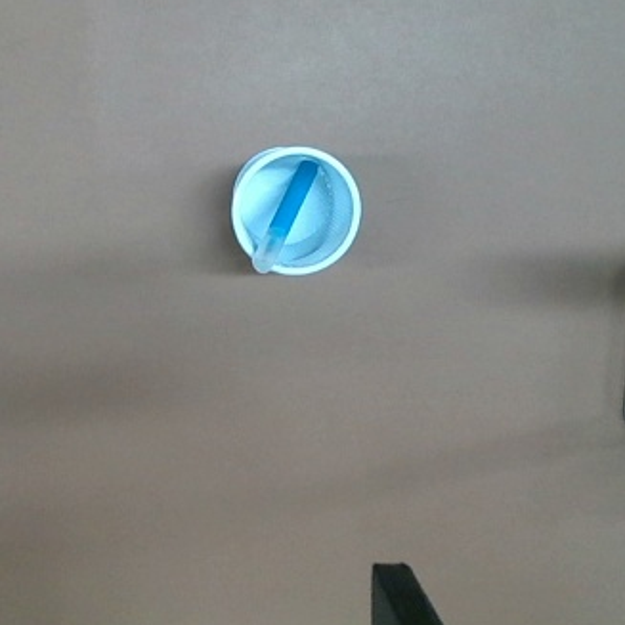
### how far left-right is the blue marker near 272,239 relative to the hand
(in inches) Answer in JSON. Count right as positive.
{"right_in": 2.5}

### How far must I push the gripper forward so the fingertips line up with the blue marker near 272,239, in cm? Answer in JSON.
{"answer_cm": 37.5}

